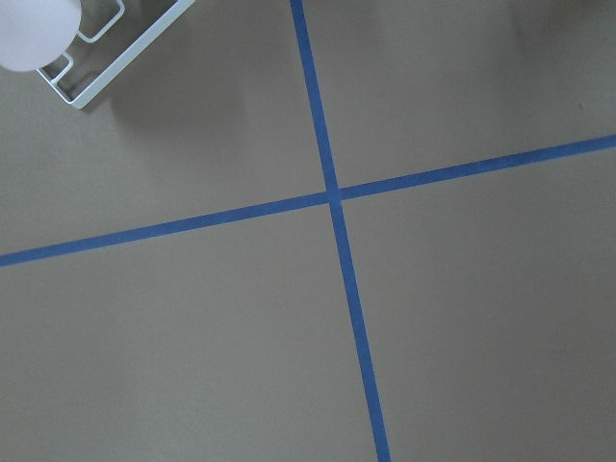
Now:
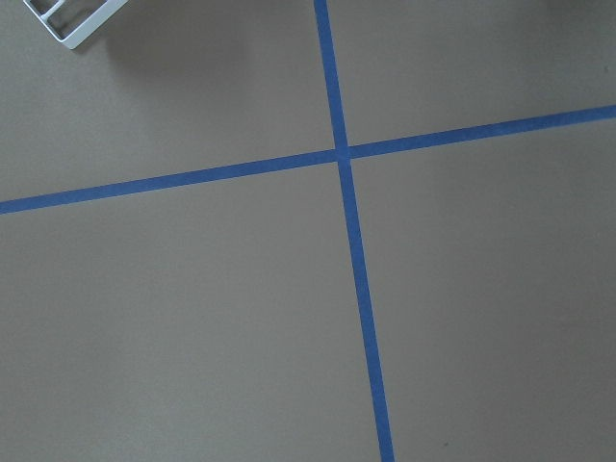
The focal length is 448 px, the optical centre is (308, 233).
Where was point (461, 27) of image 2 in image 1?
[440, 72]
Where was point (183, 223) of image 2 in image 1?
[186, 267]
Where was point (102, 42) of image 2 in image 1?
[108, 102]
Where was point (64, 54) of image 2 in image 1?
[73, 114]
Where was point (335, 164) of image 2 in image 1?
[327, 205]
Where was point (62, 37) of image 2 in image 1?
[71, 98]
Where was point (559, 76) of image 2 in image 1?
[536, 114]
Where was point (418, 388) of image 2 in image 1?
[415, 418]
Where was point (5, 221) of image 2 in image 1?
[22, 270]
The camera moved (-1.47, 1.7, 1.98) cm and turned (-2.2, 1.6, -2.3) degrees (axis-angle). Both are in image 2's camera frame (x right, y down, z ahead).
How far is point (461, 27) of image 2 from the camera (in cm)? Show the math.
In image 1: (440, 72)
Lens distortion: small
With the camera's turn undone = (440, 72) rotated by (2.2, -1.6, 2.3) degrees = (435, 59)
Parallax in y = 59 - 27 = 32 px
Pixels from centre = 59 - 233 = -174 px
Depth = (focal length * move down - pixels from centre * move ahead) / parallax = (448 * 1.7 - (-174) * 1.98) / 32 = (761.6 - (-344.52)) / 32 = 1106.12 / 32 = 34.6 cm
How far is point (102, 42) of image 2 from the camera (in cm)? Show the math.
In image 1: (108, 102)
Lens distortion: small
With the camera's turn undone = (108, 102) rotated by (2.2, -1.6, 2.3) degrees = (96, 73)
Parallax in y = 73 - 42 = 31 px
Pixels from centre = 73 - 233 = -160 px
Depth = (focal length * move down - pixels from centre * move ahead) / parallax = (448 * 1.7 - (-160) * 1.98) / 31 = (761.6 - (-316.8)) / 31 = 1078.4 / 31 = 34.8 cm
